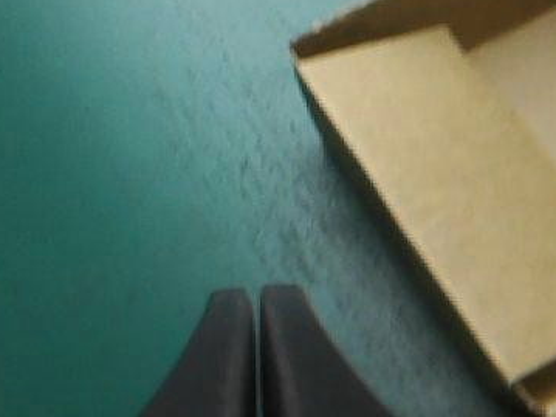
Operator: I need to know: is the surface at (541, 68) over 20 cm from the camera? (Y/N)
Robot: Y.
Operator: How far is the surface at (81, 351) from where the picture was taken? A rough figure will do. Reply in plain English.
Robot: The camera sees the surface at (81, 351) at a depth of 47 cm.
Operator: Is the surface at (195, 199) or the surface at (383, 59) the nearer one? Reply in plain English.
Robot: Of the surface at (195, 199) and the surface at (383, 59), nearest the camera position is the surface at (383, 59).
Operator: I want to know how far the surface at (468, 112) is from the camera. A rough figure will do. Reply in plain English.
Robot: The depth of the surface at (468, 112) is 38 cm.
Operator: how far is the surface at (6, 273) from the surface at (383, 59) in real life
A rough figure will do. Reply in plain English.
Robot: The 3D distance between the surface at (383, 59) and the surface at (6, 273) comes to 28 cm.
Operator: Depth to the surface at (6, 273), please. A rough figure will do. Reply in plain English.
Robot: The scene depth at the surface at (6, 273) is 49 cm.
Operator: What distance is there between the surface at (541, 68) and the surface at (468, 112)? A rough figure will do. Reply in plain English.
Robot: A straight line from the surface at (541, 68) to the surface at (468, 112) would be 11 cm long.
